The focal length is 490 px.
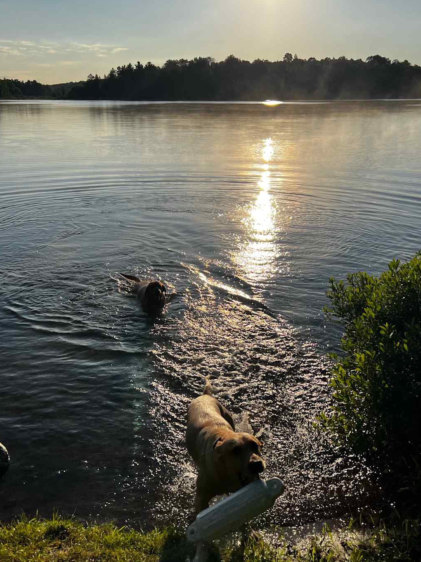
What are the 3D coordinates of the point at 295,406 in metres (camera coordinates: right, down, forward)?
(1.35, 2.00, 7.72)

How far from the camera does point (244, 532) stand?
542 cm

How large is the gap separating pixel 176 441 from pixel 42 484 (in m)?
1.89

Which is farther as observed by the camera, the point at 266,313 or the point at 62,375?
the point at 266,313

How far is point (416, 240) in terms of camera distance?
1560 centimetres

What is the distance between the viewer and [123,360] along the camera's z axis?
9.20 m

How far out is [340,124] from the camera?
2120 inches

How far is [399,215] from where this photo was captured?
1858 cm

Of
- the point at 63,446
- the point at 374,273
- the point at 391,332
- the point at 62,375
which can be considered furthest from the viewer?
the point at 374,273

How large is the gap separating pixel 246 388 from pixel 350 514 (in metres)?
2.82

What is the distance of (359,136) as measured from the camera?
138 ft

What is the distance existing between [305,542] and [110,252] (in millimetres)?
11012

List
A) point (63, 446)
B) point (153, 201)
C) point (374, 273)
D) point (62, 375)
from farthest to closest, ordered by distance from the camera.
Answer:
point (153, 201)
point (374, 273)
point (62, 375)
point (63, 446)

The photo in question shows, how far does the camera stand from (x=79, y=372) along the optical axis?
8767mm

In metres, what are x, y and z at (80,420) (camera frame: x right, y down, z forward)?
(-2.03, 2.18, 7.50)

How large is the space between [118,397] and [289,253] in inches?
326

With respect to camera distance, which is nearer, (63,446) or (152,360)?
(63,446)

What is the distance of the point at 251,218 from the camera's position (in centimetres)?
1834

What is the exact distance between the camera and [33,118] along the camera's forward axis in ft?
233

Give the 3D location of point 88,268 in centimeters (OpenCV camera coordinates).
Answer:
(-339, -34, 1348)

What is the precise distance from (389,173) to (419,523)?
2347 centimetres

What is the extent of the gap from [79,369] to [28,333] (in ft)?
6.63

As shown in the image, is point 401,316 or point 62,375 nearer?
point 401,316
